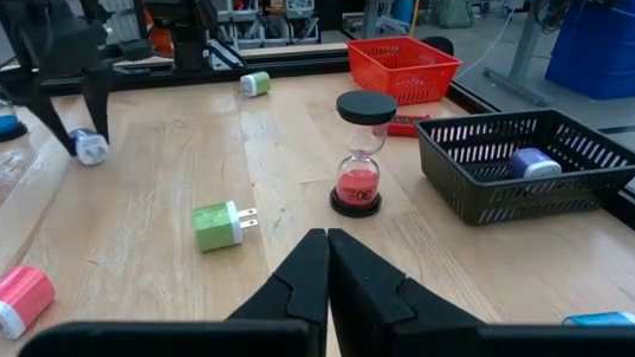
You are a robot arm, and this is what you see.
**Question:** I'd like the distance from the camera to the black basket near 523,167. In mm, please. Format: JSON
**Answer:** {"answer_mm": 345}

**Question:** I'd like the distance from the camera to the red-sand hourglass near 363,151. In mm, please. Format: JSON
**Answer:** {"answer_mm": 311}

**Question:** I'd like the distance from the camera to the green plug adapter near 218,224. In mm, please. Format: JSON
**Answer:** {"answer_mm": 287}

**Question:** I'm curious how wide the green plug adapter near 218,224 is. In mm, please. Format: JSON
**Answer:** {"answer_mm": 35}

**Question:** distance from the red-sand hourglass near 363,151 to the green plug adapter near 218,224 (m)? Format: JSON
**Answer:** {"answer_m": 0.128}

